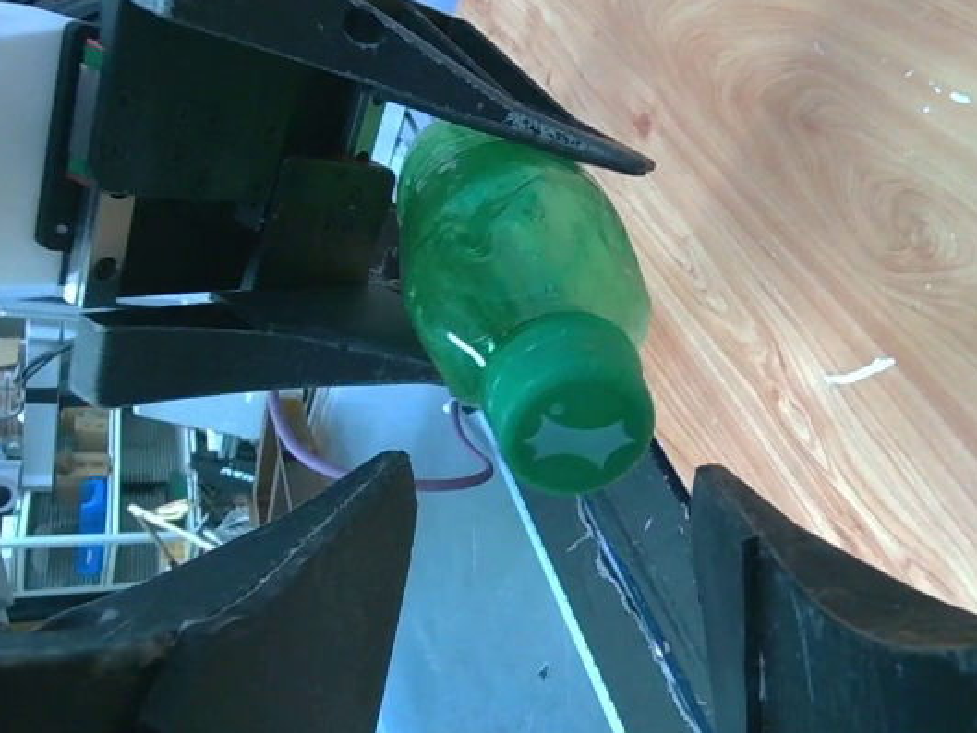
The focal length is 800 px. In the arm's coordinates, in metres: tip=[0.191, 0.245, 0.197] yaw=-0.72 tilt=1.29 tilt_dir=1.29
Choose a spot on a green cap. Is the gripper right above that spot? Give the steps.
Green cap: pixel (569, 407)
Going straight down, the gripper lands at: (549, 471)
Offset right in the image ≈ 0.011 m
Offset up in the image ≈ 0.010 m
Image right, in the arm's axes = (cos(yaw), sin(yaw)) = (cos(-0.72), sin(-0.72)) = (0.752, -0.659)
Image up, in the arm's axes = (-sin(yaw), cos(yaw)) = (0.659, 0.752)
Move = offset right × image right + offset up × image up = 0.011 × (0.752, -0.659) + 0.010 × (0.659, 0.752) = (0.015, 0.000) m
New position = tip + move = (0.191, 0.245) + (0.015, 0.000) = (0.206, 0.245) m
Distance to move = √(0.015² + 0.000²) = 0.015 m
Lined up (within 0.02 m)? 0.015 < 0.02, so yes
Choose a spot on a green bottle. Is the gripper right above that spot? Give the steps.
Green bottle: pixel (527, 296)
Going straight down, the gripper lands at: (549, 471)
Offset right in the image ≈ -0.006 m
Offset up in the image ≈ 0.034 m
Image right, in the arm's axes = (cos(yaw), sin(yaw)) = (cos(-0.72), sin(-0.72)) = (0.752, -0.659)
Image up, in the arm's axes = (-sin(yaw), cos(yaw)) = (0.659, 0.752)
Move = offset right × image right + offset up × image up = -0.006 × (0.752, -0.659) + 0.034 × (0.659, 0.752) = (0.018, 0.030) m
New position = tip + move = (0.191, 0.245) + (0.018, 0.030) = (0.209, 0.275) m
Distance to move = √(0.018² + 0.030²) = 0.035 m
Lined up (within 0.02 m)? 0.035 ≥ 0.02, so no
